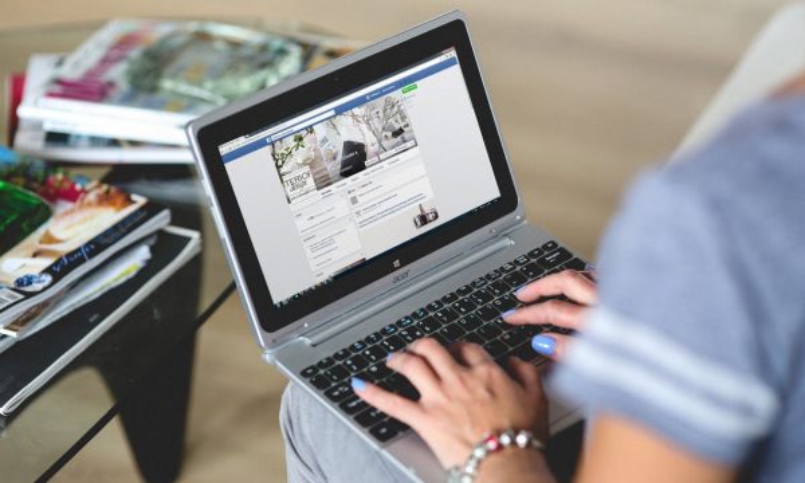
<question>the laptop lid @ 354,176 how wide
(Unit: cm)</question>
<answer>26.6 centimeters</answer>
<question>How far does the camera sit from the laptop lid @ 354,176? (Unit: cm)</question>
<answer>139.8 centimeters</answer>
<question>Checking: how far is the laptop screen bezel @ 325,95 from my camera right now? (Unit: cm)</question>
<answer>138.1 centimeters</answer>
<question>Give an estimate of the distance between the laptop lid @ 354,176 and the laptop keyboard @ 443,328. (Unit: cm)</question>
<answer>15.1 centimeters</answer>
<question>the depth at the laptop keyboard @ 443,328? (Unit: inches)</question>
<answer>54.8 inches</answer>
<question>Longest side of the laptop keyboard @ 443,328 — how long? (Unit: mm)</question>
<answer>245 millimeters</answer>
